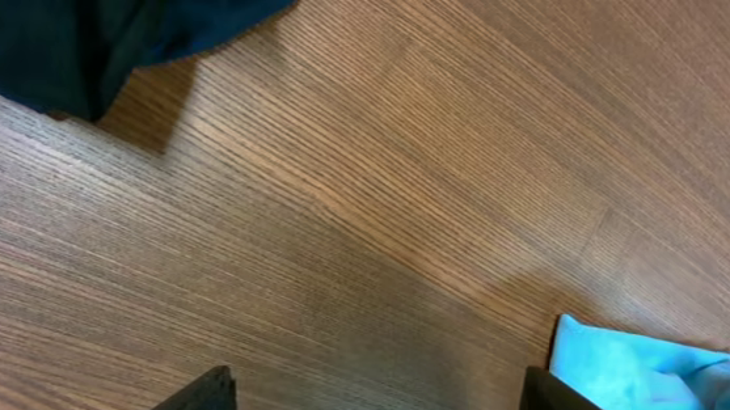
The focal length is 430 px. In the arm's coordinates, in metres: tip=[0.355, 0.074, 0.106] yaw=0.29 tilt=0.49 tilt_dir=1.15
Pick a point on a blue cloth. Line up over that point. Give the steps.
Blue cloth: at (709, 405)
Going straight down, the gripper lands at: (299, 282)
Gap right in the image ≈ 0.290 m
Gap up in the image ≈ -0.103 m
Image right, in the arm's axes = (cos(yaw), sin(yaw)) = (cos(0.29), sin(0.29)) = (0.958, 0.286)
Image up, in the arm's axes = (-sin(yaw), cos(yaw)) = (-0.286, 0.958)
Move = gap right × image right + gap up × image up = 0.290 × (0.958, 0.286) + (-0.103) × (-0.286, 0.958) = (0.307, -0.016) m
New position = tip + move = (0.355, 0.074) + (0.307, -0.016) = (0.662, 0.058) m
Distance to move = √(0.307² + (-0.016)²) = 0.307 m
Lined up to begin with (within 0.02 m)? 0.307 ≥ 0.02, so no
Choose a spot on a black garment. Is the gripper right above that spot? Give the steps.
Black garment: at (54, 51)
Going straight down, the gripper lands at: (299, 282)
Gap right in the image ≈ -0.077 m
Gap up in the image ≈ 0.081 m
Image right, in the arm's axes = (cos(yaw), sin(yaw)) = (cos(0.29), sin(0.29)) = (0.958, 0.286)
Image up, in the arm's axes = (-sin(yaw), cos(yaw)) = (-0.286, 0.958)
Move = gap right × image right + gap up × image up = -0.077 × (0.958, 0.286) + 0.081 × (-0.286, 0.958) = (-0.097, 0.056) m
New position = tip + move = (0.355, 0.074) + (-0.097, 0.056) = (0.258, 0.130) m
Distance to move = √((-0.097)² + 0.056²) = 0.112 m
Lined up (within 0.02 m)? 0.112 ≥ 0.02, so no
